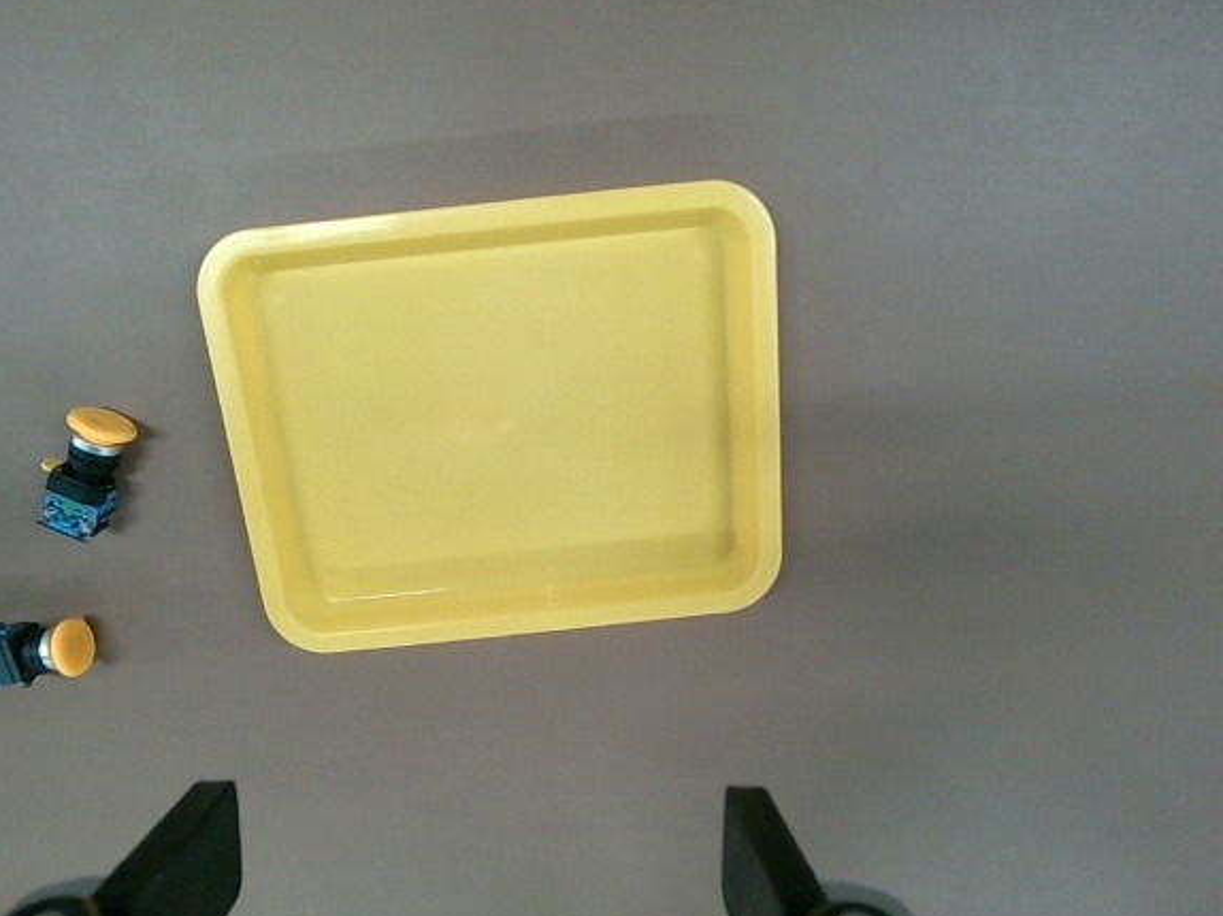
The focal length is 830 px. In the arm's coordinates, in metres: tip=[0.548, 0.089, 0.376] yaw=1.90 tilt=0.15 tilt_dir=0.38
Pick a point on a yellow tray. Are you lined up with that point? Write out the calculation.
Yellow tray: pixel (501, 412)
Spot straight below the gripper: (518, 446)
Error right in the image ≈ -0.010 m
Error up in the image ≈ 0.023 m
Image right, in the arm's axes = (cos(yaw), sin(yaw)) = (cos(1.90), sin(1.90)) = (-0.323, 0.946)
Image up, in the arm's axes = (-sin(yaw), cos(yaw)) = (-0.946, -0.323)
Move = error right × image right + error up × image up = -0.010 × (-0.323, 0.946) + 0.023 × (-0.946, -0.323) = (-0.019, -0.017) m
Goal = tip + move = (0.548, 0.089) + (-0.019, -0.017) = (0.529, 0.072) m
Distance to move = √((-0.019)² + (-0.017)²) = 0.025 m
Lined up (within 0.02 m)? 0.025 ≥ 0.02, so no
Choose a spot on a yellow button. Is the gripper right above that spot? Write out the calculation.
Yellow button: pixel (103, 427)
Spot straight below the gripper: (518, 446)
Error right in the image ≈ -0.251 m
Error up in the image ≈ 0.019 m
Image right, in the arm's axes = (cos(yaw), sin(yaw)) = (cos(1.90), sin(1.90)) = (-0.323, 0.946)
Image up, in the arm's axes = (-sin(yaw), cos(yaw)) = (-0.946, -0.323)
Move = error right × image right + error up × image up = -0.251 × (-0.323, 0.946) + 0.019 × (-0.946, -0.323) = (0.063, -0.244) m
Goal = tip + move = (0.548, 0.089) + (0.063, -0.244) = (0.611, -0.155) m
Distance to move = √(0.063² + (-0.244)²) = 0.252 m
Lined up (within 0.02 m)? 0.252 ≥ 0.02, so no
